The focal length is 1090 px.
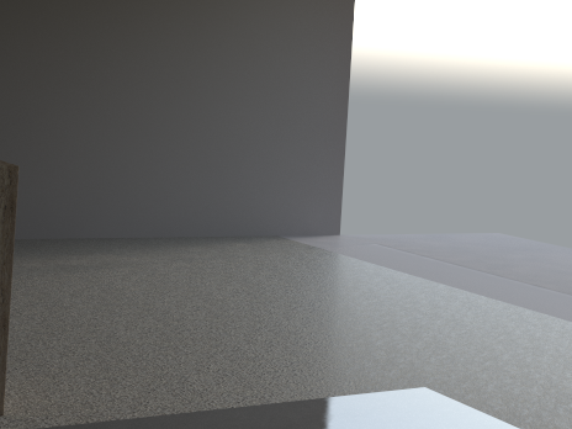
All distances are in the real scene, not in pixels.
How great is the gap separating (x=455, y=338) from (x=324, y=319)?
1.93 ft

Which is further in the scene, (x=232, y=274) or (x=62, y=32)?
(x=62, y=32)

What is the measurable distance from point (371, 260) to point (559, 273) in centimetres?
112

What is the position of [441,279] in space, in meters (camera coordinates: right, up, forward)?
(0.86, -0.36, 6.00)

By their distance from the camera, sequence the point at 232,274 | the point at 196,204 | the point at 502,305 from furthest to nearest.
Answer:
the point at 196,204, the point at 232,274, the point at 502,305

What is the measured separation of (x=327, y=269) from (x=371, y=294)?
29.6 inches

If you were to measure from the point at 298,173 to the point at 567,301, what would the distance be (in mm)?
2560

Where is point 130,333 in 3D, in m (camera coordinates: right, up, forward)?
(-0.59, -0.45, 4.32)

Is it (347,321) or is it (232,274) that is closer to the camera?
(347,321)

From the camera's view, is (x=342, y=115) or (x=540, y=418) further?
(x=342, y=115)

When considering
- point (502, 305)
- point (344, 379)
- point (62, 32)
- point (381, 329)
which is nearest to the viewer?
point (344, 379)

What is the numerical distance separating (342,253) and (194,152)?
3.91 feet

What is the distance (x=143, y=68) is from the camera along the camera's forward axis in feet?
22.8

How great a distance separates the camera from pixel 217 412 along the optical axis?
3316mm

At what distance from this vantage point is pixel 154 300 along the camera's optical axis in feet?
16.4

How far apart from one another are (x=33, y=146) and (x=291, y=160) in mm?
1737

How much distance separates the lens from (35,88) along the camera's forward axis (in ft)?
21.8

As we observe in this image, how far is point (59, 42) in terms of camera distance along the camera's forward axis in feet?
21.9

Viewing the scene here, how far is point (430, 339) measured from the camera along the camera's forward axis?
444 cm

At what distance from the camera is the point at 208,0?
7.09 meters

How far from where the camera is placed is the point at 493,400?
357cm

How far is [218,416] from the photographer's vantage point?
3280 millimetres

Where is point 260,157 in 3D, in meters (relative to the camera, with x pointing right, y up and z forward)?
(-0.17, 0.39, 7.40)
